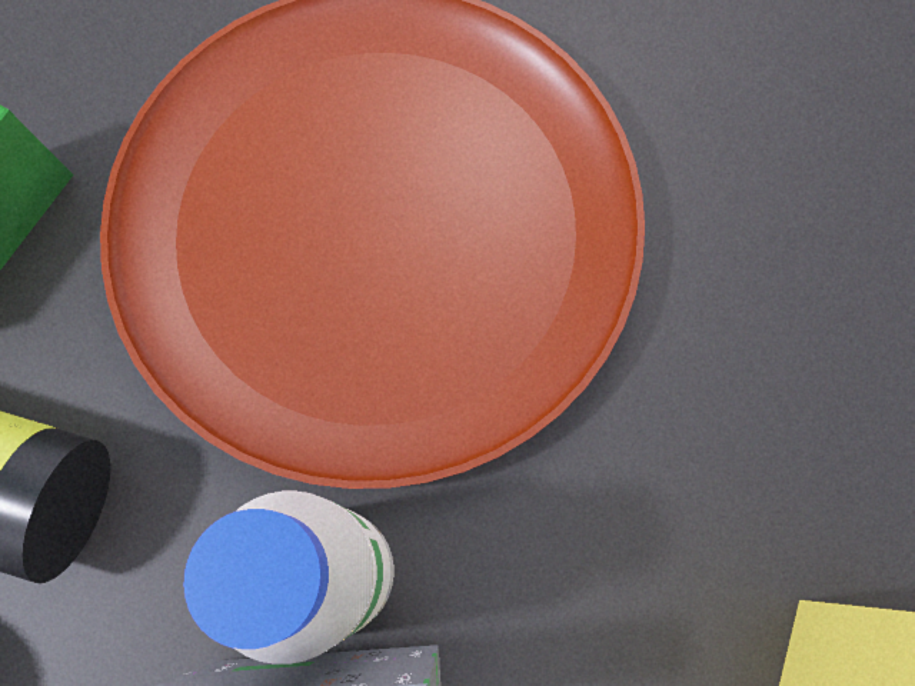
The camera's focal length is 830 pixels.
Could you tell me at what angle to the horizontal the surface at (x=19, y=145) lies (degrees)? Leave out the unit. 90
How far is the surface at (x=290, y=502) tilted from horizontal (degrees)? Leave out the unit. 69
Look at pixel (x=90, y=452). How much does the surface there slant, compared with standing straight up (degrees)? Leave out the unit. 0
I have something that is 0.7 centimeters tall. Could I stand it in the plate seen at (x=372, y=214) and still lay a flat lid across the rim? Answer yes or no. yes
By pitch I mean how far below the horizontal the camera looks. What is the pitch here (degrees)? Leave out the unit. 75
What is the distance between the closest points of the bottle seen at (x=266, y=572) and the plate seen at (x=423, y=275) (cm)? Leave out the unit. 0.7
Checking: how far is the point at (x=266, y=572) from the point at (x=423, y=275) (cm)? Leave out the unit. 16.2
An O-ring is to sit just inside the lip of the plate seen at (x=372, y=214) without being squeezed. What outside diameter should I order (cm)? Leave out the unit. 20.1
